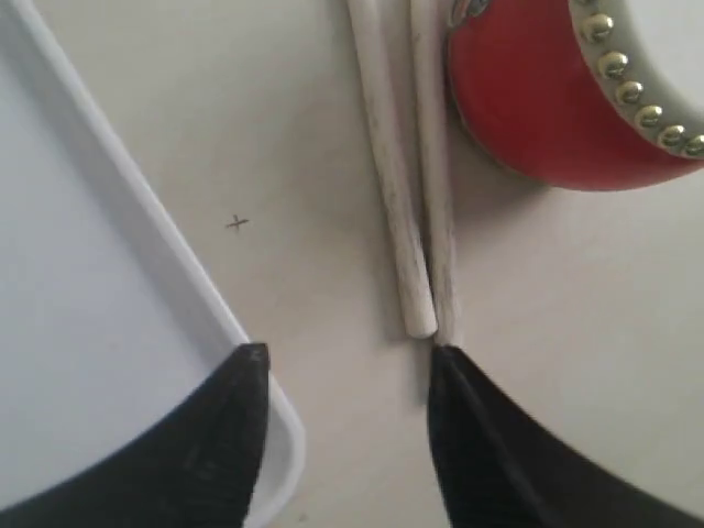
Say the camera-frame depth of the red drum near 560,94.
Looks like 200 mm.
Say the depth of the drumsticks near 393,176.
Looks like 258 mm.
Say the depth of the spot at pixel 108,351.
Looks like 216 mm.
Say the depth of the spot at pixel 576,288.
Looks like 300 mm.
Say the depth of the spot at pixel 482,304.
Looks like 279 mm.
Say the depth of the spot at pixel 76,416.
Looks like 211 mm.
